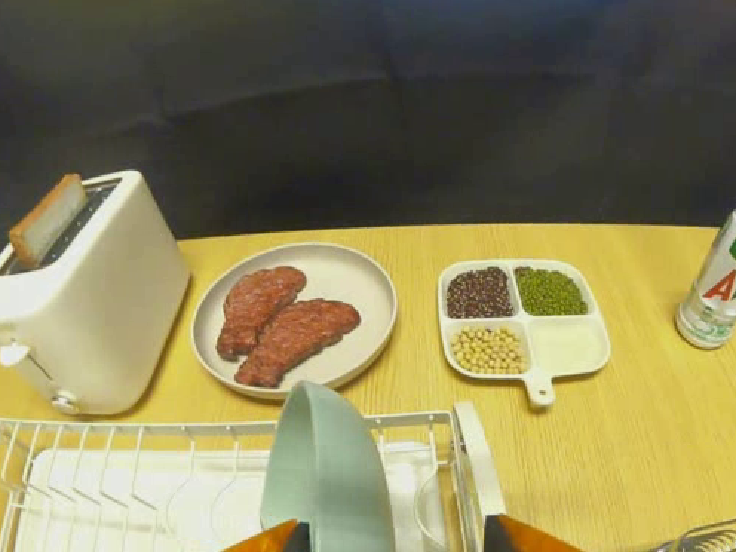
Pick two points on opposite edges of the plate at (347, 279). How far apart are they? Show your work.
Physical size ≈ 20.5 cm
Edge pixels: (193, 343), (394, 297)
Size in pixels = √((394 − 193)² + (343 − 297)²) = 206 px
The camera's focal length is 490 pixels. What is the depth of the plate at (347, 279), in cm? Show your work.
Distance = focal length × physical size ÷ size in pixels = 490 × 20.5 ÷ 206 = 48.8 cm
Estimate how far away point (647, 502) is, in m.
0.319
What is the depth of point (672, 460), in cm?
34.4
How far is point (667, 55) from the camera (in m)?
0.472
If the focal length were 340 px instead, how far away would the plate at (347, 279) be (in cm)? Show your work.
Distance = focal length × physical size ÷ size in pixels = 340 × 20.5 ÷ 206 = 33.8 cm
